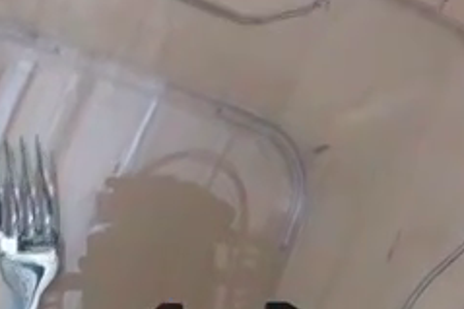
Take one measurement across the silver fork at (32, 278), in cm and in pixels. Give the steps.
Real size: about 1.8 cm
Endpoints: (4, 281), (54, 276)
Size in the image = sqrt((54 - 4)^2 + (281 - 276)^2) = 50 px
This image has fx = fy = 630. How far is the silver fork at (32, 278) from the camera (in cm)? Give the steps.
Depth = focal length * real size / size in the image = 630 * 1.8 / 50 = 22.7 cm
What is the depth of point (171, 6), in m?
0.227
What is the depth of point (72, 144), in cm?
22.7
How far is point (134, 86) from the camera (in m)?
0.227
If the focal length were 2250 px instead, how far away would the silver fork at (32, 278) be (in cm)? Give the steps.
Depth = focal length * real size / size in the image = 2250 * 1.8 / 50 = 81.0 cm
